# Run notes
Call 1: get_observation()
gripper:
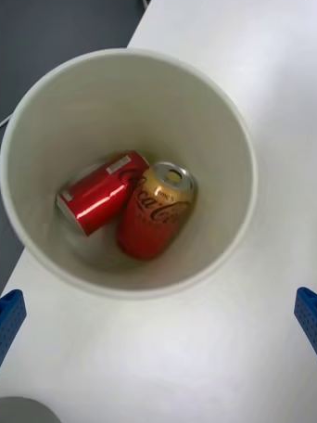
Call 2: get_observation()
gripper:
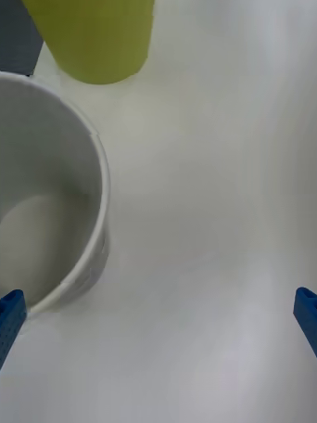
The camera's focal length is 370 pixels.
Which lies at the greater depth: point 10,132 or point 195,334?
Point 195,334
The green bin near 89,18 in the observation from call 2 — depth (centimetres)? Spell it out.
Forty centimetres
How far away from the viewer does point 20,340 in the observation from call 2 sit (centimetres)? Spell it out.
Forty-six centimetres
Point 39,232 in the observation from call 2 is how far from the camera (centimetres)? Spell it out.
Forty-nine centimetres
